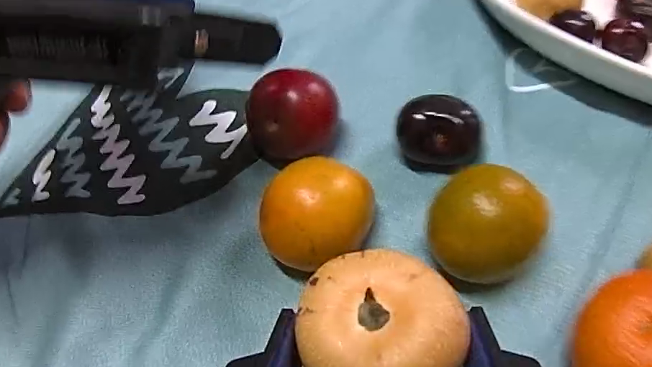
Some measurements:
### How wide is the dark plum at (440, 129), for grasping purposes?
Roughly 3.3 cm

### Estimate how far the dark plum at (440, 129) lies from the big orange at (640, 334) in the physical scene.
Roughly 10.4 cm

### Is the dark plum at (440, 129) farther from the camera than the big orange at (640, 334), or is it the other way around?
The dark plum

